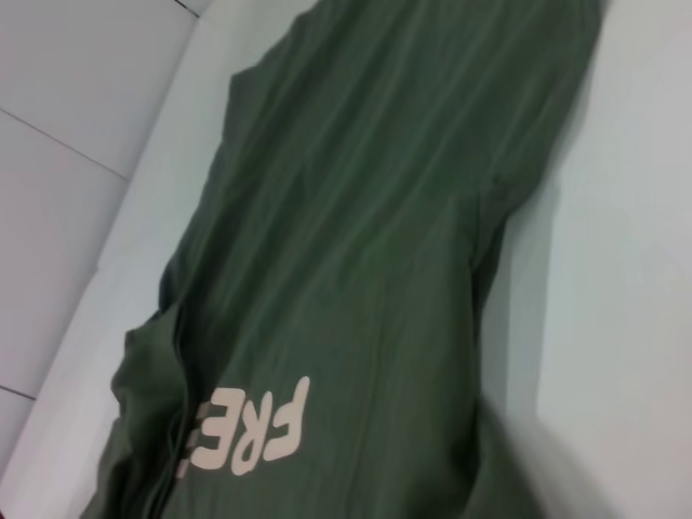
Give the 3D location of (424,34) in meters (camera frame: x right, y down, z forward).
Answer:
(0.052, -0.166, 0.476)

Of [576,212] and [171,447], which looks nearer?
[576,212]

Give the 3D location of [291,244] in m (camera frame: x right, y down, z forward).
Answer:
(-0.045, -0.014, 0.486)

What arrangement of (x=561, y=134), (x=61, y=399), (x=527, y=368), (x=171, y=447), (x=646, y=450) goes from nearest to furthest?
(x=646, y=450) → (x=527, y=368) → (x=561, y=134) → (x=171, y=447) → (x=61, y=399)

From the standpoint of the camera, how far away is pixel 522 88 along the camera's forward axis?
0.349 meters

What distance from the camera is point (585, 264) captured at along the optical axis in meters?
0.267

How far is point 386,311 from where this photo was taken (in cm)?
34.8

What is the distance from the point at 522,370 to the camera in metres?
0.267

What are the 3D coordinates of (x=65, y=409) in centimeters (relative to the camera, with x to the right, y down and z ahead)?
(-34.4, 17.5, 79.4)

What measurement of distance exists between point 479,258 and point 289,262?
0.191 m

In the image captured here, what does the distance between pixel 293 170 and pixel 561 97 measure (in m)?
0.258

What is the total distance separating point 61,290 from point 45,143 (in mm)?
246

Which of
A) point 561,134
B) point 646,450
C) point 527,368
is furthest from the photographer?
point 561,134

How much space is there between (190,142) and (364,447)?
0.702m

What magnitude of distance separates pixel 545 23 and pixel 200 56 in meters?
0.897

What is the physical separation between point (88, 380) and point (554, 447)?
66.0cm

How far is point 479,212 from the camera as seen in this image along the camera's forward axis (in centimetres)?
32.3

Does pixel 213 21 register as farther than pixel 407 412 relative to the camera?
Yes

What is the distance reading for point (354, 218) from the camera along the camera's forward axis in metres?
0.431

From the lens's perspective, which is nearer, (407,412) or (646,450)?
(646,450)

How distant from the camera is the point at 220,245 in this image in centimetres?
59.2

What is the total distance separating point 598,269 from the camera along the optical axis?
0.260m

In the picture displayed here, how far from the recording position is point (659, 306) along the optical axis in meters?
0.233
